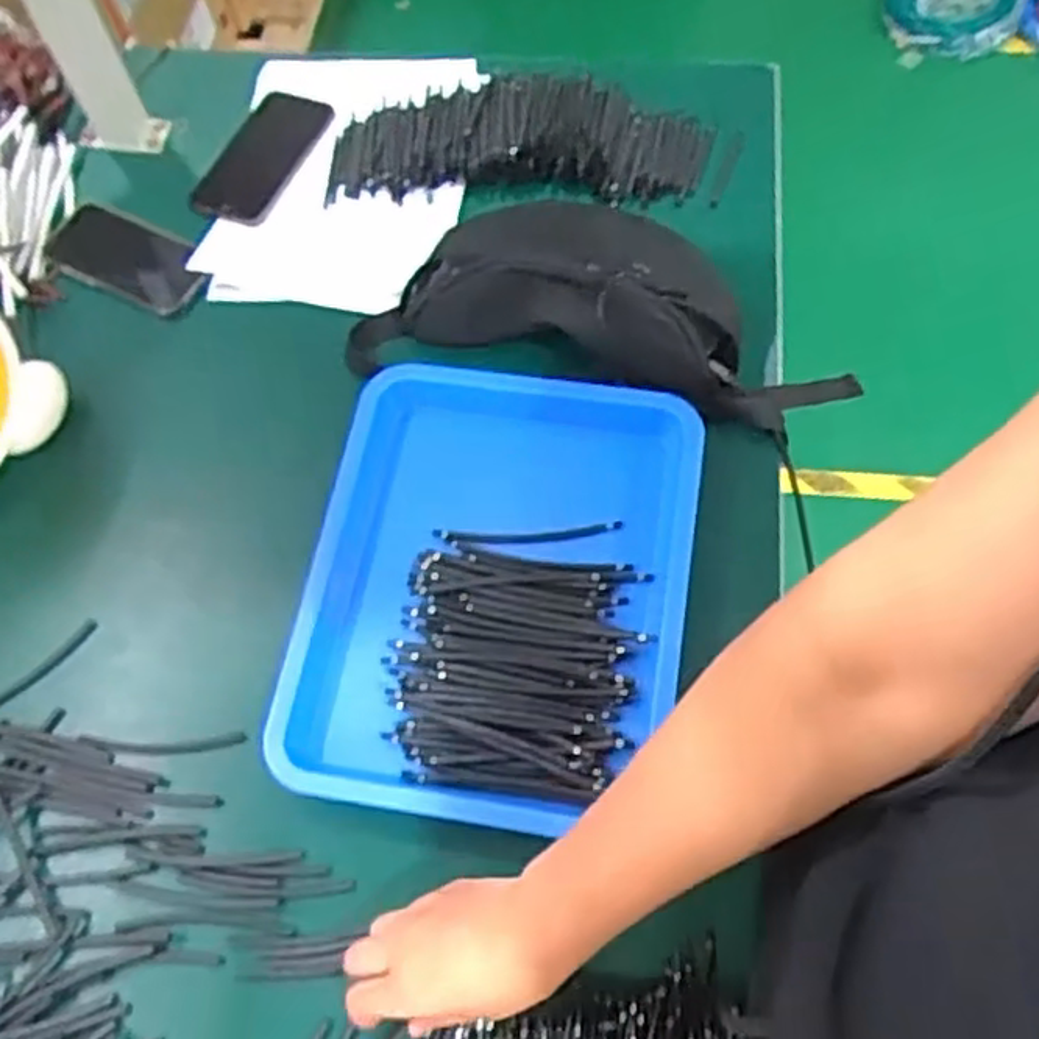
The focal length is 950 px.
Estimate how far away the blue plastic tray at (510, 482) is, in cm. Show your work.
Edge pixels: (519, 375), (442, 821)
Actual size ≈ 32.8 cm
Apparent size = √((519 - 442)² + (821 - 375)²) = 453 px
Distance from the camera = focal length · actual size / apparent size = 950 · 32.8 / 453 = 68.8 cm
